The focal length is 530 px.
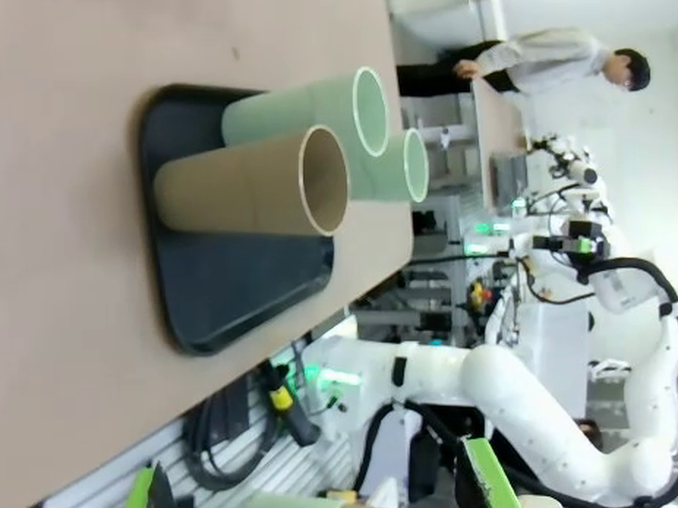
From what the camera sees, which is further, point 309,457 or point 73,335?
point 309,457

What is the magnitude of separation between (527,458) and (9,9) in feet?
3.10

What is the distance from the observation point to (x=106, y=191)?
0.41 metres

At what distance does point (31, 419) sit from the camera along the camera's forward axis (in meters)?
0.33

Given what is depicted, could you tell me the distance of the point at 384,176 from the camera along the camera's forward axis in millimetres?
609

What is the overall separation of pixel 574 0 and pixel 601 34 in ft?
2.67

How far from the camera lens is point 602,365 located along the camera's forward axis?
9.301 ft

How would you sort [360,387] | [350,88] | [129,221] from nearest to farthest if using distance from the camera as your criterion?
1. [129,221]
2. [350,88]
3. [360,387]

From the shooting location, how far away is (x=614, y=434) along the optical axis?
4.11 meters

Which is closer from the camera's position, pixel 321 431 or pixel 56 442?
pixel 56 442

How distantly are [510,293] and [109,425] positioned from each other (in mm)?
2693

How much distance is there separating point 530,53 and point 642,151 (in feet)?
9.19

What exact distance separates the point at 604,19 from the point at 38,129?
4.49m

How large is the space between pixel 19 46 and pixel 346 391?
2.723 ft

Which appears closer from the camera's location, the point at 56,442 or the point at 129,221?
the point at 56,442

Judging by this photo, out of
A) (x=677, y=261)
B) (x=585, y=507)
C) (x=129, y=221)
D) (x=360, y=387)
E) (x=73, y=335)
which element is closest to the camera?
(x=73, y=335)

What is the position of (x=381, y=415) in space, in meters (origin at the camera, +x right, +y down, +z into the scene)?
(0.093, 0.337, 1.087)

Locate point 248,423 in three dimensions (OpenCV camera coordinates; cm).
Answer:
(-13.9, 26.6, 79.7)

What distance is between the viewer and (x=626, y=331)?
15.057 ft

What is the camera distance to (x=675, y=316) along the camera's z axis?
0.88 metres

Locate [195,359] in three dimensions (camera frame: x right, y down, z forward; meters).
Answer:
(-0.139, 0.103, 0.502)

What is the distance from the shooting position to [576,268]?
3.099 ft

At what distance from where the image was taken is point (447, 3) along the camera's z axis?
3.51m
